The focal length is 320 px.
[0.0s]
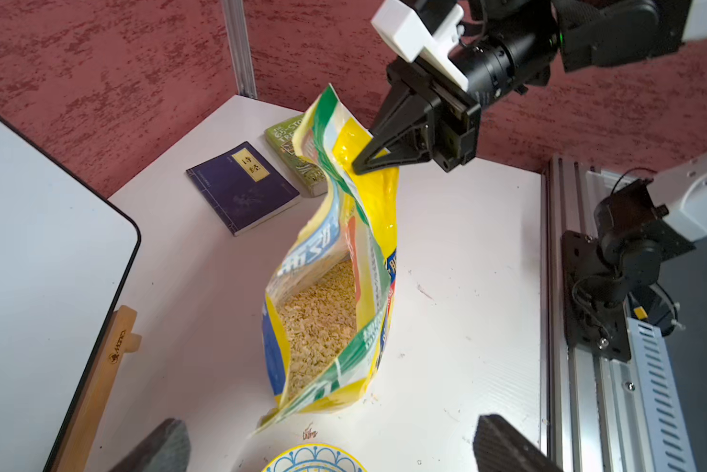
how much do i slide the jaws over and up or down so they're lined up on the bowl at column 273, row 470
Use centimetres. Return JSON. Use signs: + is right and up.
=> {"right_cm": -5.2, "up_cm": -20.6}
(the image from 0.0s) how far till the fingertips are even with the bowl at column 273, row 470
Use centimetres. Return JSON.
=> {"value_cm": 11.0}
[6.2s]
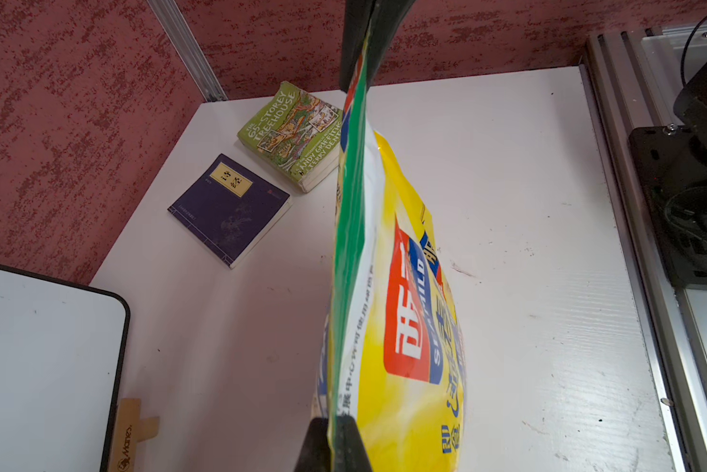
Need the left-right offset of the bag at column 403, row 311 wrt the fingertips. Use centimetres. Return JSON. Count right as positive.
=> {"right_cm": 2.9}
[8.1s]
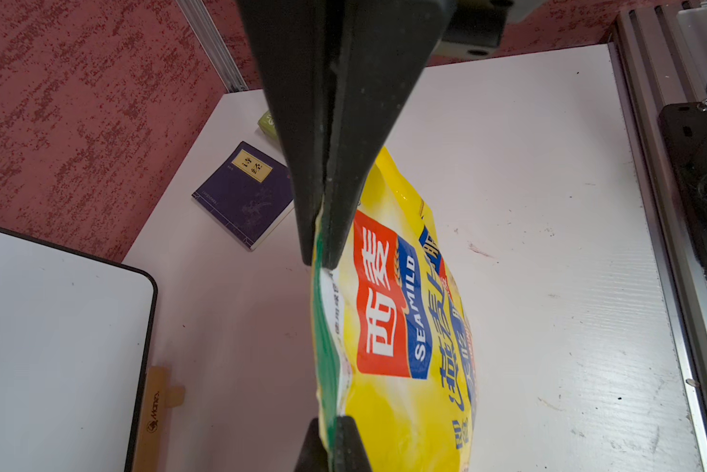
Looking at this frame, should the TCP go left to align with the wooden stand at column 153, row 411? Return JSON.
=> {"value": true}
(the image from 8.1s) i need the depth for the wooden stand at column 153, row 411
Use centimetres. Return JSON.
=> {"value_cm": 32.7}
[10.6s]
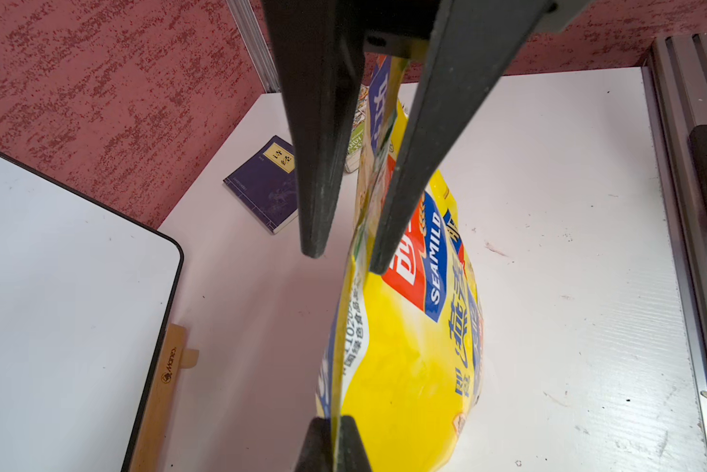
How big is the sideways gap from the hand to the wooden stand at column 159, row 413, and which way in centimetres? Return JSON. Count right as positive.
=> {"right_cm": -17.1}
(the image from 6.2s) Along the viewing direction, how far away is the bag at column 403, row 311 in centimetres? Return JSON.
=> {"value_cm": 13.4}
